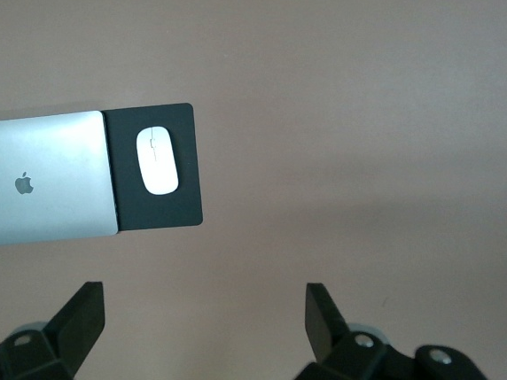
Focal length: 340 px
| the white mouse near 157,160 aperture needed | 6 cm |
| the white mouse near 157,160 length | 11 cm |
| the shut silver laptop near 24,181 distance from lens | 58 cm |
